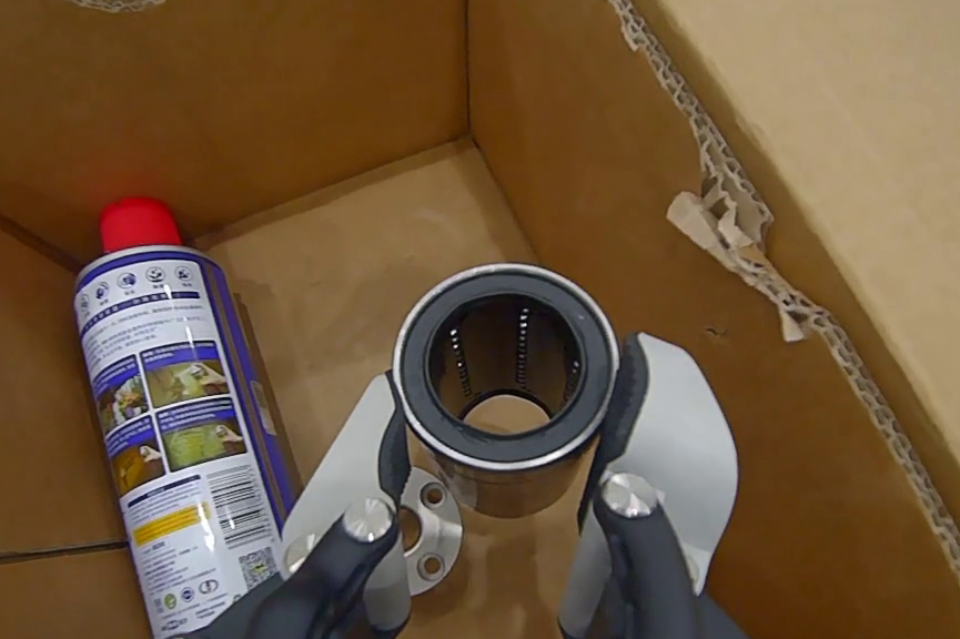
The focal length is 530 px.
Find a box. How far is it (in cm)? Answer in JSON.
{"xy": [319, 39], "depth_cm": 20.3}
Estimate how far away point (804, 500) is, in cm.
14.3
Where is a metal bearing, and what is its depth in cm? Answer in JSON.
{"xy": [506, 338], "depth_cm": 13.2}
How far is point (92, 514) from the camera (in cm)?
19.7
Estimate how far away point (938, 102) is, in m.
0.116
